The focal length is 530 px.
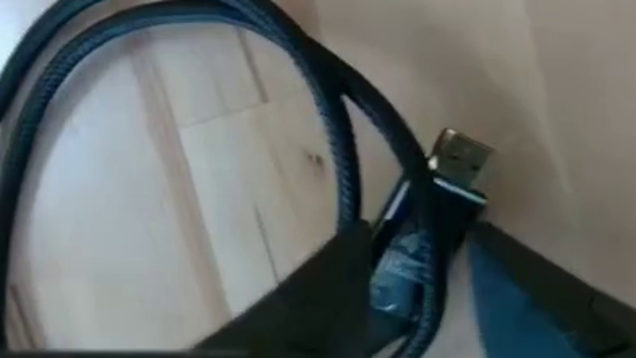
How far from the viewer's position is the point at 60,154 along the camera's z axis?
14.3 cm

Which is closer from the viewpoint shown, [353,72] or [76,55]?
[353,72]

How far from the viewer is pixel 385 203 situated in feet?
0.336

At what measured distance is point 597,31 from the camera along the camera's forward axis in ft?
0.306

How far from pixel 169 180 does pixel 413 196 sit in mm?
65

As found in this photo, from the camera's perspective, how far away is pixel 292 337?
63 mm

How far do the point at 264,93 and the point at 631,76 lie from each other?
7.6 centimetres

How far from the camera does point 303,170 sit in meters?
0.119

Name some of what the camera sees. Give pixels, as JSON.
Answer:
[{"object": "thin black cable", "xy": [180, 12]}]

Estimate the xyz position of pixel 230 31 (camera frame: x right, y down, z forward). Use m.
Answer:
(-0.019, -0.033, 0.120)

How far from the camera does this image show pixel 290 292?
75 millimetres

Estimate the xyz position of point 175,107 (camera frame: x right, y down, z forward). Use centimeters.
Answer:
(-3.3, -1.7, 12.8)

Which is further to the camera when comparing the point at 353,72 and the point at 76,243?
the point at 76,243

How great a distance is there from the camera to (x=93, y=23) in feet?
0.423

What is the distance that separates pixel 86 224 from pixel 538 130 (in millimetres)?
114

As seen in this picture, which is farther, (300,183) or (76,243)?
(76,243)

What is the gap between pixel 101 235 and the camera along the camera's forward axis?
143 mm

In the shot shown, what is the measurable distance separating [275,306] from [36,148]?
103 millimetres
